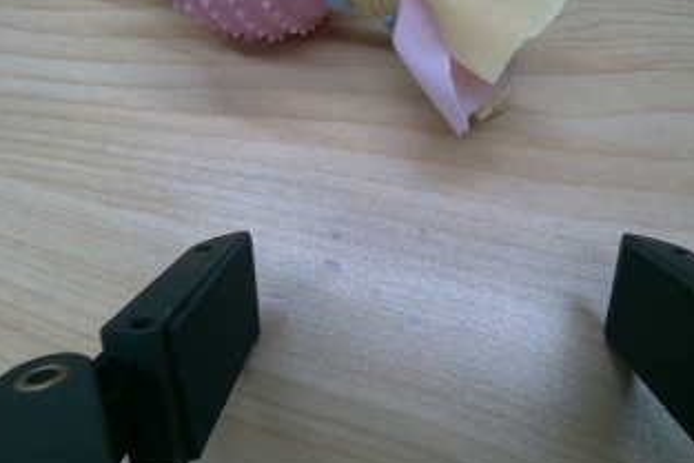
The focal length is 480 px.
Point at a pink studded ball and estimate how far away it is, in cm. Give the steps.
Location: (256, 9)
Edges: (185, 11), (327, 11)
Size in pixels = 327 - 185 = 142 px
Physical size ≈ 3.6 cm
Distance from the camera = focal length × physical size / size in pixels = 480 × 3.6 / 142 = 12.2 cm
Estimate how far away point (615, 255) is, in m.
0.110
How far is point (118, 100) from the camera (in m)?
0.132
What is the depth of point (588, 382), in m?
0.097
